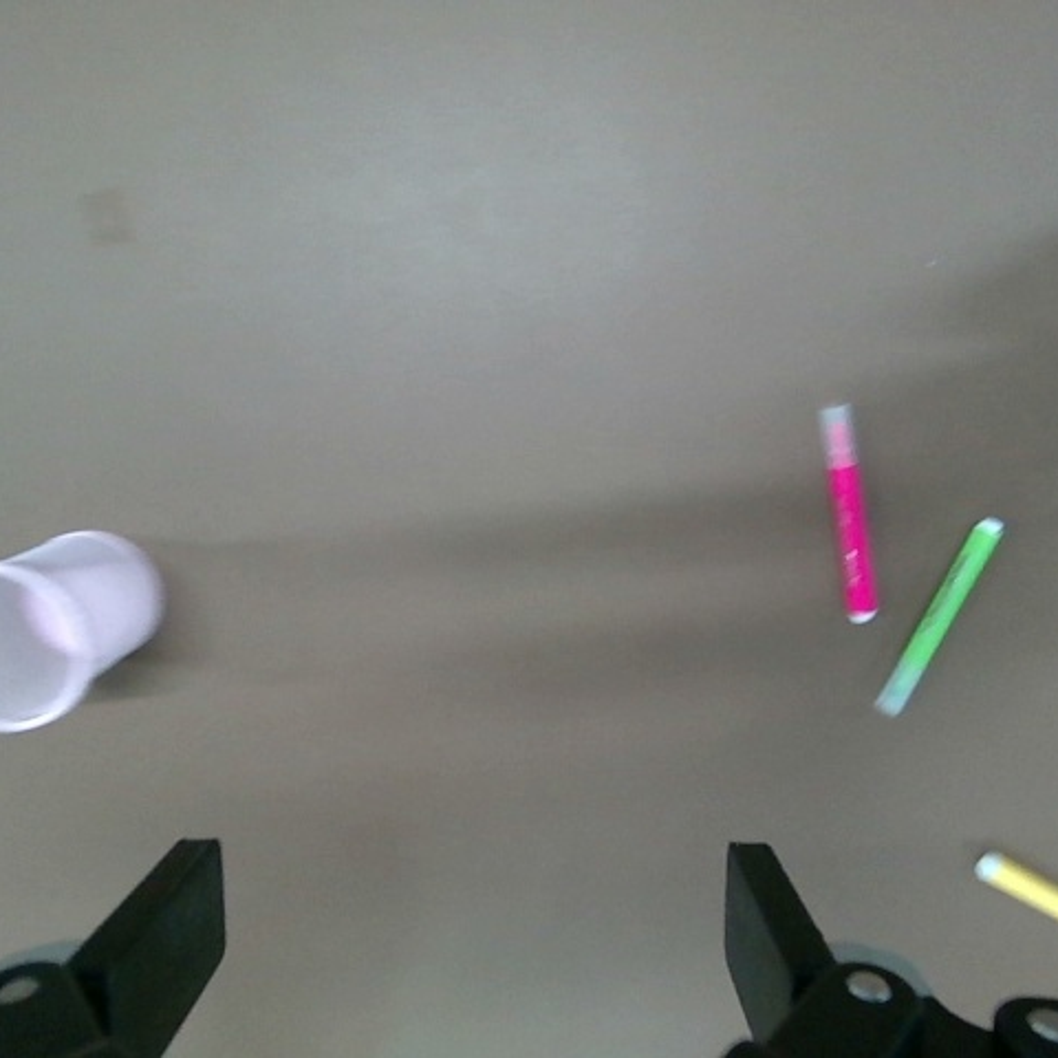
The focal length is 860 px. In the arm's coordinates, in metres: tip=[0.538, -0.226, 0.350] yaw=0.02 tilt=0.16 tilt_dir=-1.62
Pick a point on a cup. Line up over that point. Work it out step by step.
Cup: pixel (7, 640)
Spot straight below the gripper: (519, 496)
Gap right in the picture ≈ -0.302 m
Gap up in the picture ≈ -0.075 m
Picture right, in the arm's axes = (cos(yaw), sin(yaw)) = (cos(0.02), sin(0.02)) = (1.000, 0.020)
Picture up, in the arm's axes = (-sin(yaw), cos(yaw)) = (-0.020, 1.000)
Move = gap right × picture right + gap up × picture up = -0.302 × (1.000, 0.020) + (-0.075) × (-0.020, 1.000) = (-0.300, -0.081) m
Target = tip + move = (0.538, -0.226) + (-0.300, -0.081) = (0.238, -0.307) m
Length of the move = √((-0.300)² + (-0.081)²) = 0.311 m
Lined up before moving (within 0.02 m)? 0.311 ≥ 0.02, so no
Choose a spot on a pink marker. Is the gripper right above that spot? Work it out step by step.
Pink marker: pixel (845, 483)
Spot straight below the gripper: (519, 496)
Gap right in the picture ≈ 0.192 m
Gap up in the picture ≈ 0.005 m
Picture right, in the arm's axes = (cos(yaw), sin(yaw)) = (cos(0.02), sin(0.02)) = (1.000, 0.020)
Picture up, in the arm's axes = (-sin(yaw), cos(yaw)) = (-0.020, 1.000)
Move = gap right × picture right + gap up × picture up = 0.192 × (1.000, 0.020) + 0.005 × (-0.020, 1.000) = (0.192, 0.009) m
Target = tip + move = (0.538, -0.226) + (0.192, 0.009) = (0.730, -0.217) m
Length of the move = √(0.192² + 0.009²) = 0.192 m
Lined up (within 0.02 m)? 0.192 ≥ 0.02, so no
